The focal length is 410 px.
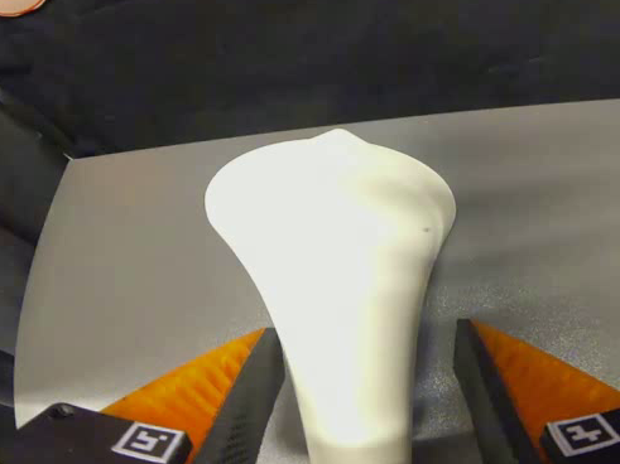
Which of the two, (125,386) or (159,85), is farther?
(159,85)

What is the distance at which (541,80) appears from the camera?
2.442 feet

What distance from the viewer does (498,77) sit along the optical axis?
29.74 inches

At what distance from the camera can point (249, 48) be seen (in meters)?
0.724

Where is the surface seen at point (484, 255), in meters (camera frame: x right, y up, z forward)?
(0.086, -0.016, 0.190)

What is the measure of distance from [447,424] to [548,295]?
0.086 meters

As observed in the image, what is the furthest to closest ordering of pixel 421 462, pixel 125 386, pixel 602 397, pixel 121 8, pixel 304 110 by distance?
pixel 304 110, pixel 121 8, pixel 125 386, pixel 421 462, pixel 602 397

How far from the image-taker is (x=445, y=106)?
842mm

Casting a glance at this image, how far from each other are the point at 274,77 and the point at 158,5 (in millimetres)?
305

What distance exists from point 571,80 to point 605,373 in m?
0.884

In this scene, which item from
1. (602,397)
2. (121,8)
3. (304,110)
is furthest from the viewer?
(304,110)

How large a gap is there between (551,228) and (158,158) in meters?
0.274

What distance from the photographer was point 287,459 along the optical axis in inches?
6.59

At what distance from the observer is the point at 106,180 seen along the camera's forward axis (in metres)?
0.301

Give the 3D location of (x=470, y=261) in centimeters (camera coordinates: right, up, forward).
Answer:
(7.8, -1.9, 19.1)

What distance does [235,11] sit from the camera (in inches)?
25.28

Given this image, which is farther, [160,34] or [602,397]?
[160,34]

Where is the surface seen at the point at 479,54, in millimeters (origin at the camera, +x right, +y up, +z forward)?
(345, 413, 710)

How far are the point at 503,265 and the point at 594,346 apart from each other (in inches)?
2.72

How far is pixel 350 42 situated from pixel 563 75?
1.647ft

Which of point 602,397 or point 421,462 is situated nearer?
point 602,397

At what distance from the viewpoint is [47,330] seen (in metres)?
0.240

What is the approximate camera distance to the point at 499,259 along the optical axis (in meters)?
0.187
